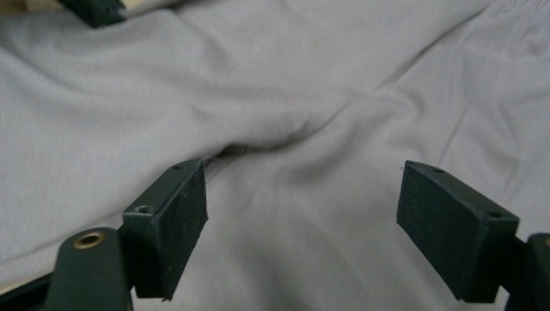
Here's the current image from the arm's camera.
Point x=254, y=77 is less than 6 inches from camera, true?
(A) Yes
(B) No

B

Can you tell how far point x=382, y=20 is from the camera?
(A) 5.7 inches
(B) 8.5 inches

B

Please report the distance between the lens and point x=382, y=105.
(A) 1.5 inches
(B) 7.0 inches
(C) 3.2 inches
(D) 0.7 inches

B

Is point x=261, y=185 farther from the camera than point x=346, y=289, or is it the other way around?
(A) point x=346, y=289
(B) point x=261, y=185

B

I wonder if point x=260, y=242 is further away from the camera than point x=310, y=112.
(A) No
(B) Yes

A

